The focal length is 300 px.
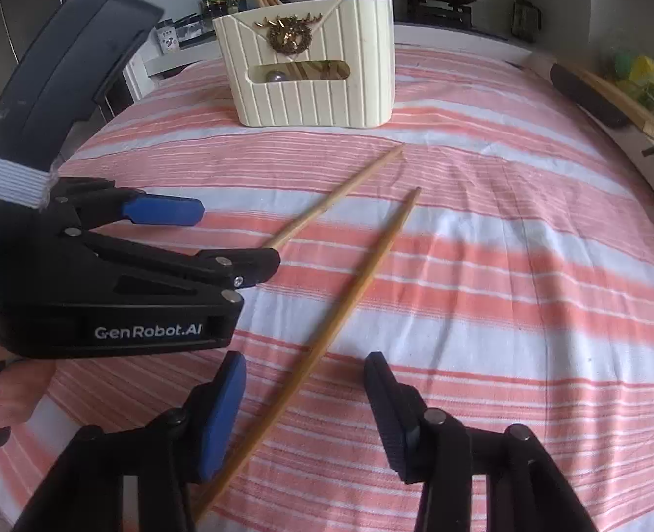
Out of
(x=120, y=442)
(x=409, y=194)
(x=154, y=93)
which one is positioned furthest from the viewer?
(x=154, y=93)

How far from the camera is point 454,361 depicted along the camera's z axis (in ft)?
0.401

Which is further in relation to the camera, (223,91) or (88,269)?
(223,91)

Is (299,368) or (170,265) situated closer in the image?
(170,265)

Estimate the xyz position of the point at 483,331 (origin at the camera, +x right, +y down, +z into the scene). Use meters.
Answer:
(0.076, 0.031, 0.130)

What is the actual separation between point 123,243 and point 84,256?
20 mm

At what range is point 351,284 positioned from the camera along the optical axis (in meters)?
0.152

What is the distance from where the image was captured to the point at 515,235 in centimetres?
16.6

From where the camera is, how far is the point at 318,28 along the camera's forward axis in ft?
0.618

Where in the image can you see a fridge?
[15,13]

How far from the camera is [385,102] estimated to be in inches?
9.64

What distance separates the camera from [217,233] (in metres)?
0.183

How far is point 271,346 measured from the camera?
0.133 m

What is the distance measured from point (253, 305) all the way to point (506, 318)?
13.0 centimetres

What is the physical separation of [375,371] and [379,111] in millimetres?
231

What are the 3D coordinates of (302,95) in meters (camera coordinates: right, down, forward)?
(-0.020, -0.156, 0.243)

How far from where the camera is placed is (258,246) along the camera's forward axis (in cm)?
17.3

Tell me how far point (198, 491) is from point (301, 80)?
299 mm
